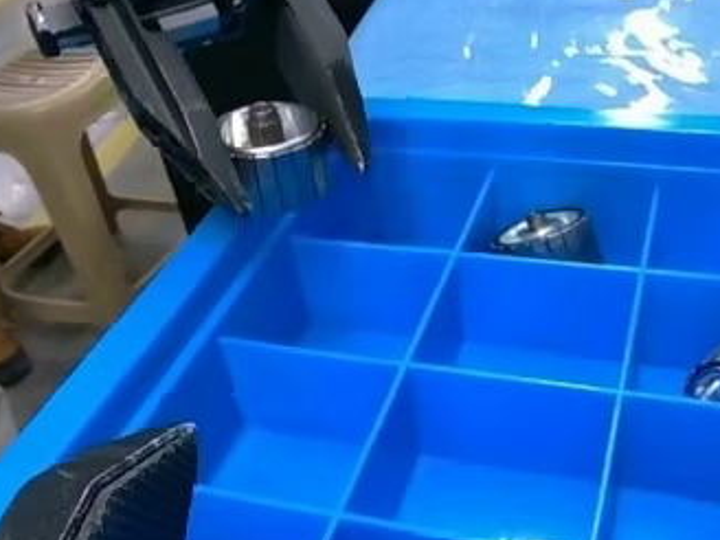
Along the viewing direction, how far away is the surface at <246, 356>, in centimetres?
roughly 23.4 centimetres
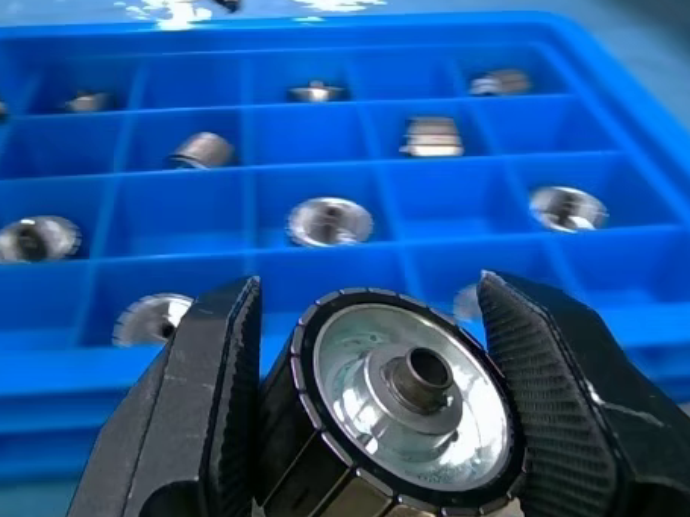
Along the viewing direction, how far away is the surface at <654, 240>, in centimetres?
roughly 23.1 centimetres
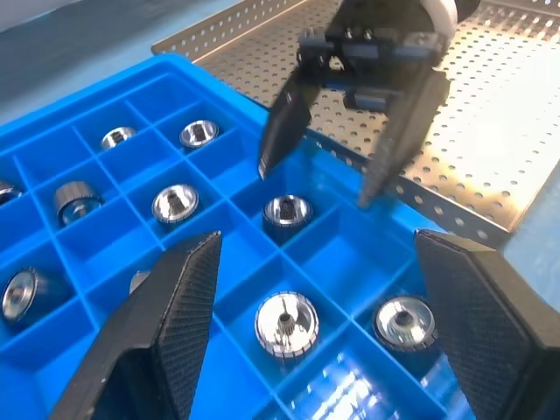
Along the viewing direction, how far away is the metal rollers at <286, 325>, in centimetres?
roughly 18.9 centimetres
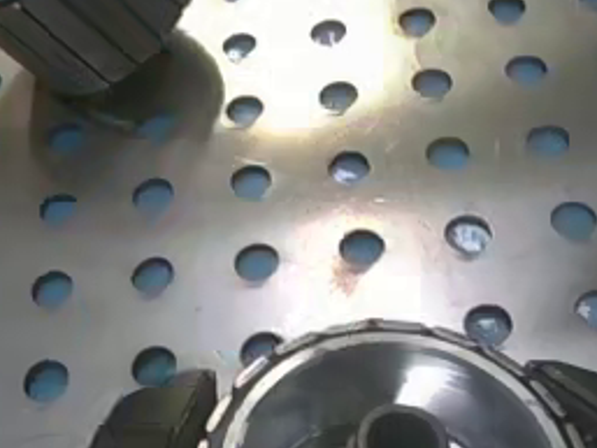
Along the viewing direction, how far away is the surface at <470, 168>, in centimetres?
roughly 13.8 centimetres
